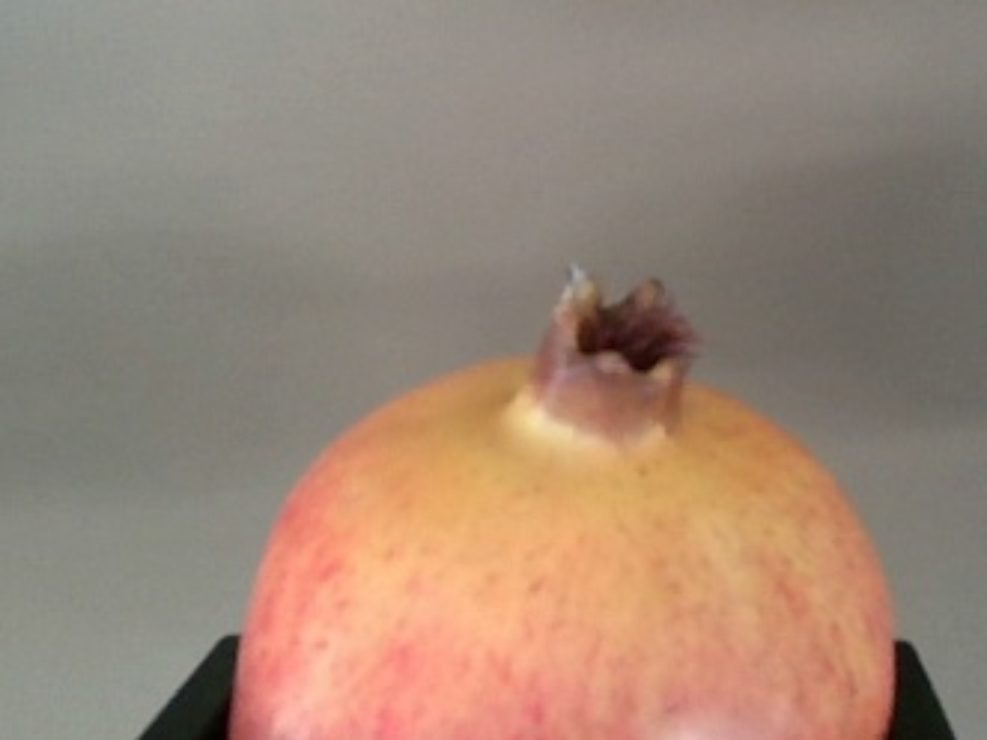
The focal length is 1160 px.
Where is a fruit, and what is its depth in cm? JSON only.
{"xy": [568, 657], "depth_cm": 10.3}
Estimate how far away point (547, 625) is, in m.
0.104
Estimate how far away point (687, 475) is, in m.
0.118
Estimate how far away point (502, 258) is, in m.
0.295
